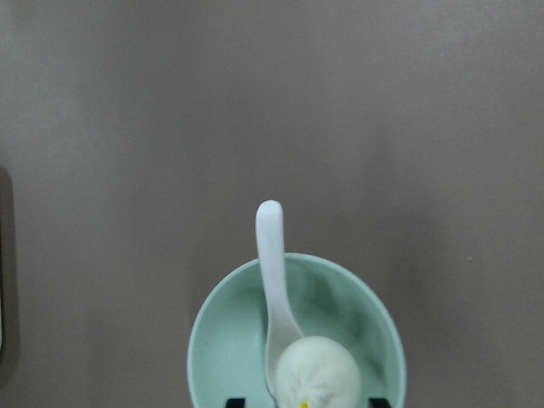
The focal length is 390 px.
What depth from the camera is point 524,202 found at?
0.265m

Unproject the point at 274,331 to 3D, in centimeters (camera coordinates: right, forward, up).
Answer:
(0.1, 28.5, -9.4)

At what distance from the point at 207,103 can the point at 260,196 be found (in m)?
0.098

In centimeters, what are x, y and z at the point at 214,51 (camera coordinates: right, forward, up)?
(-5.2, 35.0, 13.5)

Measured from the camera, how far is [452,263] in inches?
10.68

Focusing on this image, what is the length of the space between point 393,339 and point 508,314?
0.087 metres

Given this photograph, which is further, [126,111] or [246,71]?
[126,111]

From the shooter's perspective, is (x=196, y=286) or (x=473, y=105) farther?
(x=196, y=286)

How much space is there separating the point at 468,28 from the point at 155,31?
0.271m

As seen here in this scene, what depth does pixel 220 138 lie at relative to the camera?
1.098 feet

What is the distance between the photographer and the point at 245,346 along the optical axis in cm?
28.4

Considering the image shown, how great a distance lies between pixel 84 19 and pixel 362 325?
0.392 metres

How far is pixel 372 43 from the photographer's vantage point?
31.3 centimetres

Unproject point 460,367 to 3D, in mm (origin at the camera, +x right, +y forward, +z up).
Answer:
(124, 260, -109)

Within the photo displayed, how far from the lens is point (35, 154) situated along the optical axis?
38.6cm

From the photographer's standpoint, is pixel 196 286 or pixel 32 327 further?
pixel 32 327

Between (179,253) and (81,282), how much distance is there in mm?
99

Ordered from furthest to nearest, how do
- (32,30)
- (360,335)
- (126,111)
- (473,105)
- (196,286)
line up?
(32,30)
(126,111)
(196,286)
(473,105)
(360,335)

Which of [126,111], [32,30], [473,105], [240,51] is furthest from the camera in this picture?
[32,30]

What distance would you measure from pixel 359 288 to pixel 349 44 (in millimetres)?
196

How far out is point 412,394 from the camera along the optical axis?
0.265 meters

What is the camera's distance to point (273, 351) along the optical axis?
28.2cm

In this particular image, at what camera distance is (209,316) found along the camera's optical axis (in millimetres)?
265
